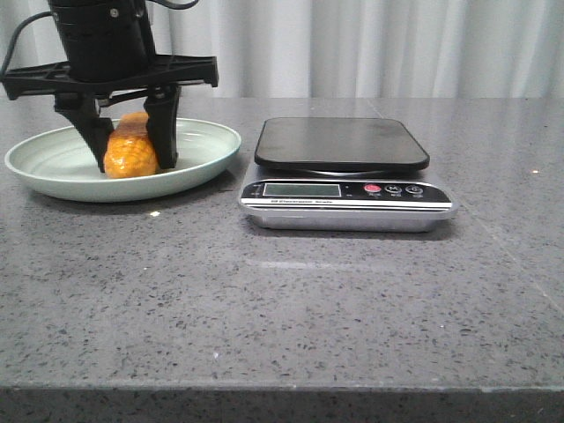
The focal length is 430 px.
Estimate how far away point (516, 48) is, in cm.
75.8
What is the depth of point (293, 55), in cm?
73.7
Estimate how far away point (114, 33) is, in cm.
30.2
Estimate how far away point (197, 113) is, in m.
0.815
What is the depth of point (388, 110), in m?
0.815
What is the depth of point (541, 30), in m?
0.716
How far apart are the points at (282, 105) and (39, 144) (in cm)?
45.2
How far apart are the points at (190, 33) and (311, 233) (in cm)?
60.7
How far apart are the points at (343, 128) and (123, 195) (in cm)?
58.4
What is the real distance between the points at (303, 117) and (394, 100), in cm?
17.8
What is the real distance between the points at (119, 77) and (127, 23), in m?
0.038
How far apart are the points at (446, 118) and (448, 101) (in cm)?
2.9
